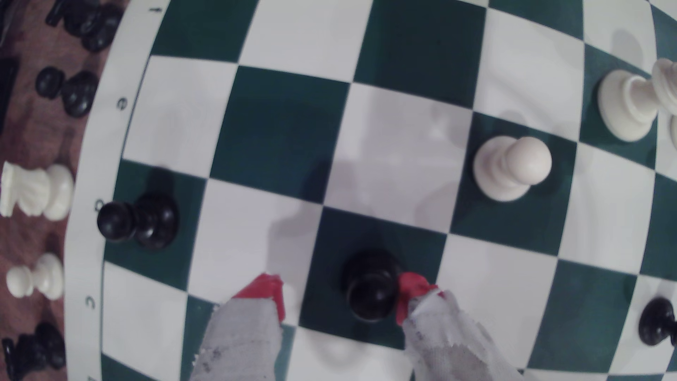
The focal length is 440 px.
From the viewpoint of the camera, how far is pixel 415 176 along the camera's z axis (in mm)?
124

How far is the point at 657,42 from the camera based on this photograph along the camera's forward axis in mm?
121

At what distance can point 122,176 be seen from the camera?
13.0 cm

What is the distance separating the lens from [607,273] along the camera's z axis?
120 mm

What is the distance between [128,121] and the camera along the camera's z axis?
13.0 centimetres

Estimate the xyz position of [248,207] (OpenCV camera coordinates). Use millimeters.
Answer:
(-32, 2, 127)

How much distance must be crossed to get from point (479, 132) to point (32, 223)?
0.177 metres

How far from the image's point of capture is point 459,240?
123mm

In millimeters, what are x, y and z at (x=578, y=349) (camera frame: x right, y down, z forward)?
(75, 50, 120)

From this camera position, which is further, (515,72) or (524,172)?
(515,72)

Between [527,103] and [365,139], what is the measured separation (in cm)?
5.2

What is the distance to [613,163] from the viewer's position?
12.1cm

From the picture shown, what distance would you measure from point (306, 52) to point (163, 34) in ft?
0.182

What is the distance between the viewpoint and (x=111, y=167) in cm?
13.0

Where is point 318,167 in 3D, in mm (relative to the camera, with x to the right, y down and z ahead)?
(-11, -9, 126)

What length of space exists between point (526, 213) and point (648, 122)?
0.056 metres

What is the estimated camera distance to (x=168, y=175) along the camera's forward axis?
0.129m

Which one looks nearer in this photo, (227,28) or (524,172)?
(524,172)

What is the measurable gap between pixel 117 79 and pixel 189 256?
0.071 m

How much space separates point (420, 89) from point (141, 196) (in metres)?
0.093

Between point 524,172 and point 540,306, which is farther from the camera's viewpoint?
point 540,306
